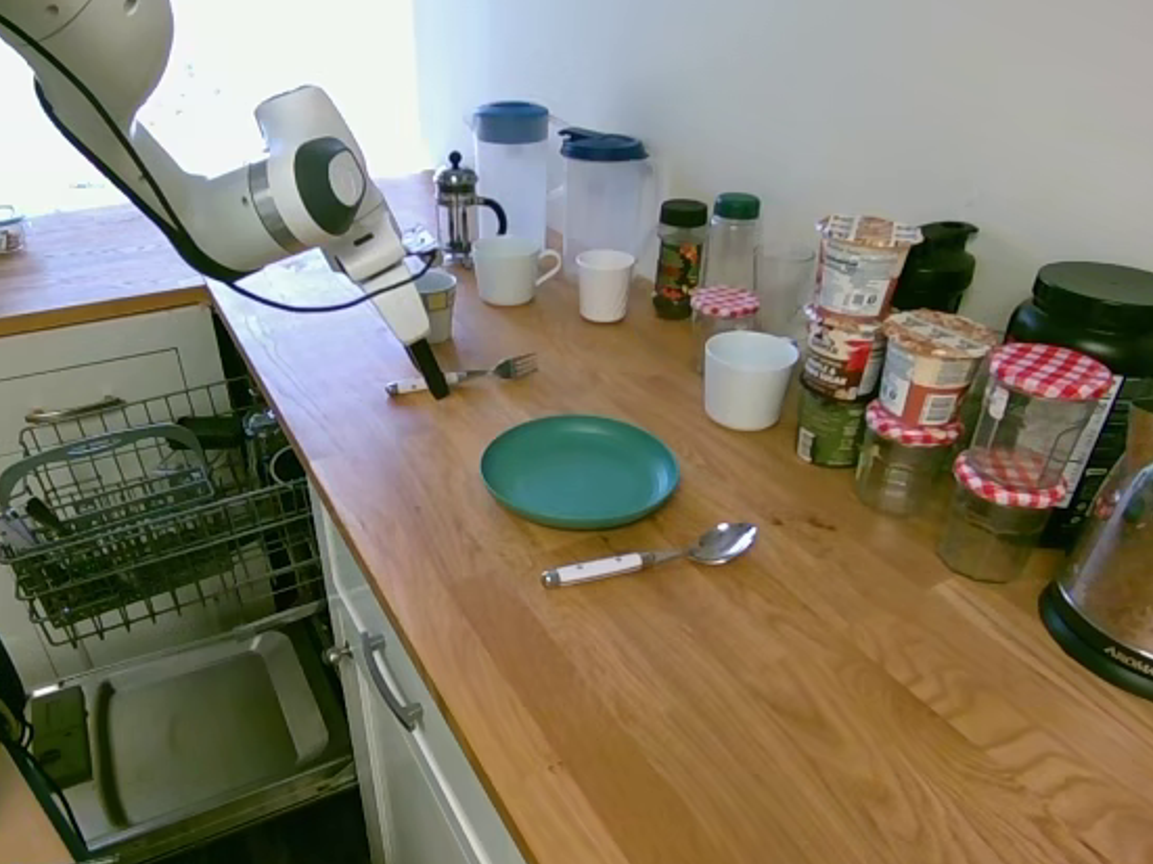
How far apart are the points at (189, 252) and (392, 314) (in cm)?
19.6
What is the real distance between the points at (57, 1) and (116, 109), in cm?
9.1
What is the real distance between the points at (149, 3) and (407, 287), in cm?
33.4
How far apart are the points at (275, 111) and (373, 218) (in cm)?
13.3
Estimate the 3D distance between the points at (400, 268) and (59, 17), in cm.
36.3
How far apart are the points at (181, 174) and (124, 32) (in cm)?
20.6
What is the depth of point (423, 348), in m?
0.90
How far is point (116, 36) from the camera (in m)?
0.53
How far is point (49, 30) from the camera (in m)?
0.52
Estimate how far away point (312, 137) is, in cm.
75.2
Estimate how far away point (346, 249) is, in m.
0.83
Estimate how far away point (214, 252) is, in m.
0.76
